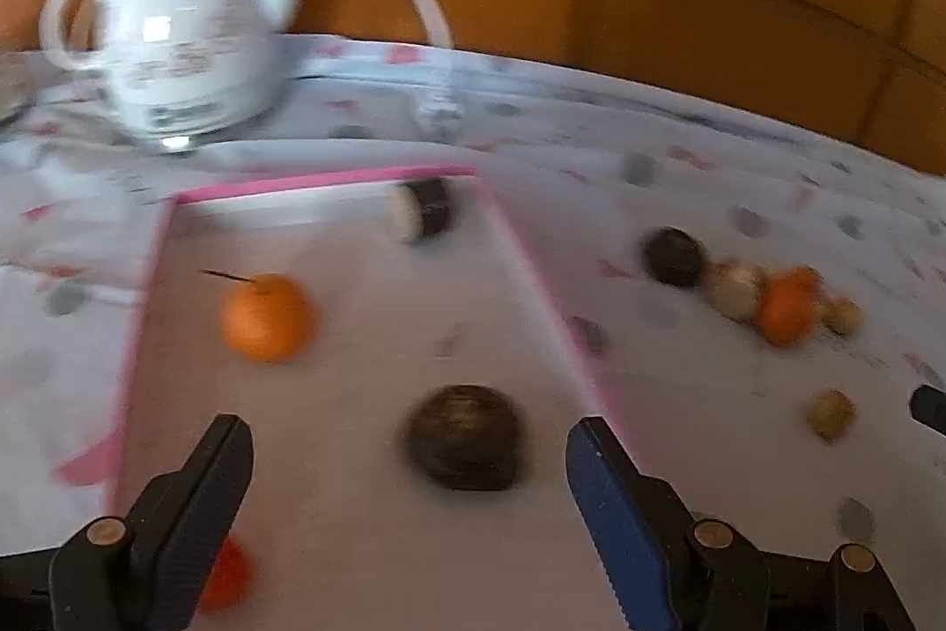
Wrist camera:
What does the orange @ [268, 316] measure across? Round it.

4cm

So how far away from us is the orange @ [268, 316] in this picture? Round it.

Maybe 22cm.

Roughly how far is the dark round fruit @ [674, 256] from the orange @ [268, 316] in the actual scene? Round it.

~23cm

